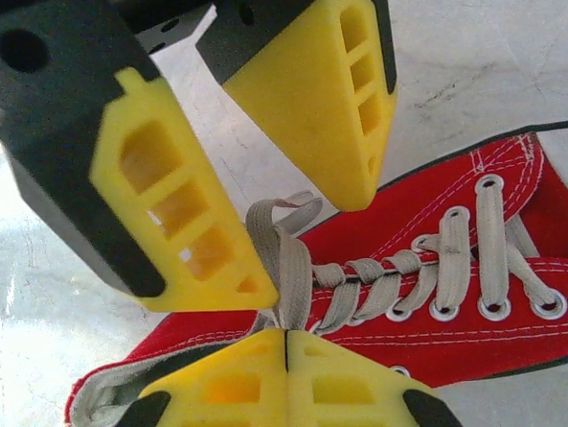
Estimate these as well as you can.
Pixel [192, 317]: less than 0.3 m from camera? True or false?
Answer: true
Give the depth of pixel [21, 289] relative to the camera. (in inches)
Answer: Pixel [21, 289] sits about 11.1 in away.
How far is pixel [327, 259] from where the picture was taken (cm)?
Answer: Estimated at 16.0 cm.
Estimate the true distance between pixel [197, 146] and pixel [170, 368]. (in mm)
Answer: It's about 113 mm.
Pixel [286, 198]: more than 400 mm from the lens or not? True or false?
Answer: false
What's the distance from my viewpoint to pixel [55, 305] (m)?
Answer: 0.263 m from the camera.
